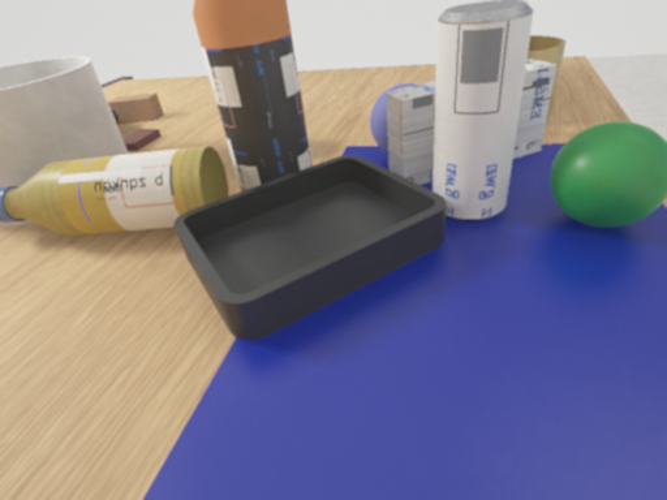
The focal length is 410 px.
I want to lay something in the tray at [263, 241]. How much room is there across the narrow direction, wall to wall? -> 11.0 centimetres
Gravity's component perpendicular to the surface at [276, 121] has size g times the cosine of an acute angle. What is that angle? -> 90 degrees
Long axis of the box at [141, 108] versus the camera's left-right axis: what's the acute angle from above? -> 5 degrees
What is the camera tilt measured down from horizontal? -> 35 degrees
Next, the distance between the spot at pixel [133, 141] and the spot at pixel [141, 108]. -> 12.4 centimetres
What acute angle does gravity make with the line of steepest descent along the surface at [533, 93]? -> 0 degrees
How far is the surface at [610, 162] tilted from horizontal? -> 52 degrees
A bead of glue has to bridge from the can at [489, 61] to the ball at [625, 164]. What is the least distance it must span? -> 2.5 centimetres
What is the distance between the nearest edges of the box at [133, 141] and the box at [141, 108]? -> 6.8 centimetres
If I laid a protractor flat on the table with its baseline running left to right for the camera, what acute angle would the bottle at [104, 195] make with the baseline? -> 2 degrees
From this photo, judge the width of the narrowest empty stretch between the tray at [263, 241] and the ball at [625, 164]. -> 7.0 centimetres
